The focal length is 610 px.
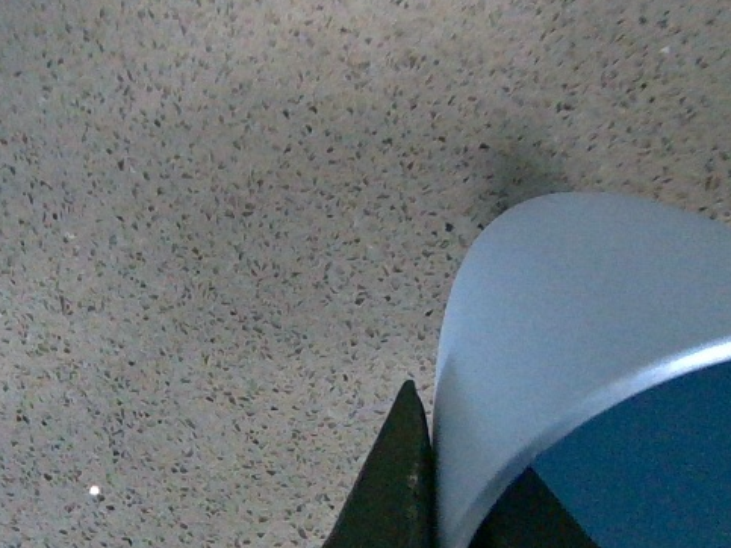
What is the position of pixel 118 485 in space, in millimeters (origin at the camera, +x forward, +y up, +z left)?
(210, -74, 86)

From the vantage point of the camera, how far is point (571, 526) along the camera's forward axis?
2.64 inches

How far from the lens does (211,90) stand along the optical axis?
194 mm

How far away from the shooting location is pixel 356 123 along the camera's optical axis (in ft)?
0.617

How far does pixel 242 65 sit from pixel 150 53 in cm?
3.1

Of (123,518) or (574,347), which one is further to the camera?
(123,518)

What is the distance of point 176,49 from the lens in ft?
0.638

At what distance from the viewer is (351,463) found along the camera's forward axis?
0.649 ft

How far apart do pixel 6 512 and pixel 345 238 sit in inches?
6.27

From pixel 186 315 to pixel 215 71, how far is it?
80 mm

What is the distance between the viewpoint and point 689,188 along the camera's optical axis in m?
0.174

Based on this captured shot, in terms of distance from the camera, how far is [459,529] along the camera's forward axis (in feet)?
0.213

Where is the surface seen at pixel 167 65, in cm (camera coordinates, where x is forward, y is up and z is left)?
(19.5, 6.7, 6.4)

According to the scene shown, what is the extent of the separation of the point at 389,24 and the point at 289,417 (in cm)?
12.8

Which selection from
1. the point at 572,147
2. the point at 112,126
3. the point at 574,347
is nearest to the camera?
the point at 574,347

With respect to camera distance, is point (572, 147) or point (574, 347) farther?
point (572, 147)

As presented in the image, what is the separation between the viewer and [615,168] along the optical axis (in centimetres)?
17.6

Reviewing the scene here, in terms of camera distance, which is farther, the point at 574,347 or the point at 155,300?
the point at 155,300

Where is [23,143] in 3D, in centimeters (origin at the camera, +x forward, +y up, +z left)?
(20.4, 4.4, 11.6)

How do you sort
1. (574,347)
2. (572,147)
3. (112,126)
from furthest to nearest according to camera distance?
(112,126), (572,147), (574,347)

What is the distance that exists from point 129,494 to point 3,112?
13.7cm

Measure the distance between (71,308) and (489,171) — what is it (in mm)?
147

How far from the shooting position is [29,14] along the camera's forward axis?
0.656 ft
